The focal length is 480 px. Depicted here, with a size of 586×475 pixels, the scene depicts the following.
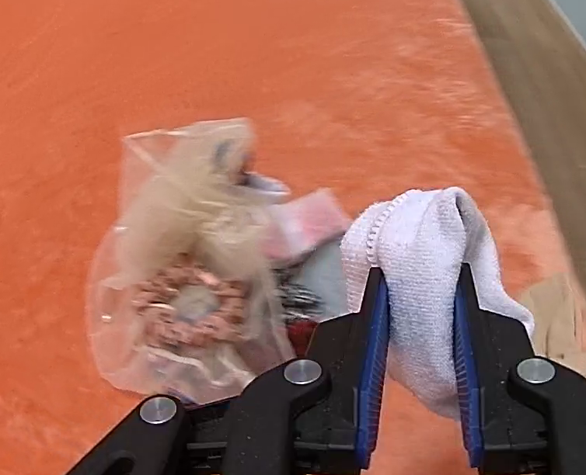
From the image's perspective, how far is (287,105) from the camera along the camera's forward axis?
461 millimetres

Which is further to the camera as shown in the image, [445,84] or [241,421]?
[445,84]

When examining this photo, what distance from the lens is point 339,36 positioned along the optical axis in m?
0.535

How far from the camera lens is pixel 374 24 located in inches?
21.90

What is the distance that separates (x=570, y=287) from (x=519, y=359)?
13.48 inches

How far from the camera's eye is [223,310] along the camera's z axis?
0.292 metres

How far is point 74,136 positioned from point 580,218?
1100mm

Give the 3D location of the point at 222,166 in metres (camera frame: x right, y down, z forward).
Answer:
(-0.044, -0.042, 0.293)

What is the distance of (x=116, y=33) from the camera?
20.46 inches

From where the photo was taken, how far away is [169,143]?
0.920 ft

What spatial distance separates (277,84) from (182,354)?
0.307m

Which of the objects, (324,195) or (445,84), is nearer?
(324,195)

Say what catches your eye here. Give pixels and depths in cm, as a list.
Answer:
- white sock (425,273): 12.6 cm

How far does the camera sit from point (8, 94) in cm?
45.2

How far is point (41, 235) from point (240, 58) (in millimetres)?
285

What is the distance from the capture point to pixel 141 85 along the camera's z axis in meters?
0.468

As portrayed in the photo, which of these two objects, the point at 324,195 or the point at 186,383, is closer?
the point at 186,383

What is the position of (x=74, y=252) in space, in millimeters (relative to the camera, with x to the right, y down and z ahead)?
(-177, 18, 357)
